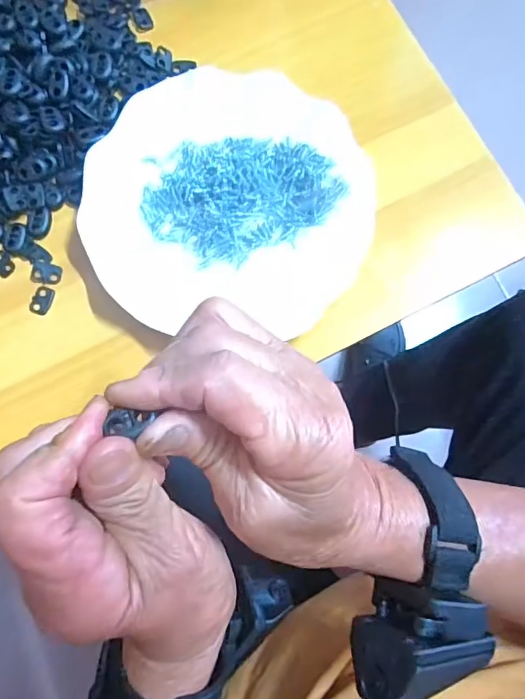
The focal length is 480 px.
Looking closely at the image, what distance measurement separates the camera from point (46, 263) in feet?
1.064

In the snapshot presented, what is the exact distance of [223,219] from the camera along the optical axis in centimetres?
32.1

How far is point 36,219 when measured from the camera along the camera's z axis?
1.071 ft

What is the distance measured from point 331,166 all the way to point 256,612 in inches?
10.57

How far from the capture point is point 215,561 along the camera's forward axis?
0.185 meters

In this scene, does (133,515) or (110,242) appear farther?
(110,242)

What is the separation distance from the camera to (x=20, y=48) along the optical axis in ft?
1.084

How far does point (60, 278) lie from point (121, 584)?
0.741ft

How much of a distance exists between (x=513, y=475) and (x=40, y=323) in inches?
14.62

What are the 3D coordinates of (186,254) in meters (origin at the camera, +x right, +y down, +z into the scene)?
(-0.051, -0.063, 0.323)

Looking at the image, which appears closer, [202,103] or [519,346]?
[202,103]

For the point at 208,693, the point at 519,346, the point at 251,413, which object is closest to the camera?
the point at 251,413

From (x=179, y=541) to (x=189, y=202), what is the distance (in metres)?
0.226

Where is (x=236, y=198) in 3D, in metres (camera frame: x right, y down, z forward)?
(-0.017, -0.100, 0.322)

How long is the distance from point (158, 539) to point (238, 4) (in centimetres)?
38.2

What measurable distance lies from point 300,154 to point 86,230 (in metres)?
0.149

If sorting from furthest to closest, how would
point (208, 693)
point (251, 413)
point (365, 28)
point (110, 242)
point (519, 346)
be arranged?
point (519, 346) > point (365, 28) > point (110, 242) > point (208, 693) > point (251, 413)

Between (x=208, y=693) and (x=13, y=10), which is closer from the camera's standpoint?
(x=208, y=693)

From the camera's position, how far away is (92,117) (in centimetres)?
33.5

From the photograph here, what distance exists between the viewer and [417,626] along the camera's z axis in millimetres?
194

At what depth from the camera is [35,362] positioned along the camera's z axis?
1.044 feet

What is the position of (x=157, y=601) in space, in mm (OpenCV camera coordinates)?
(-36, 85, 164)

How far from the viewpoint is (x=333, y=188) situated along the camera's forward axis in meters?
0.318
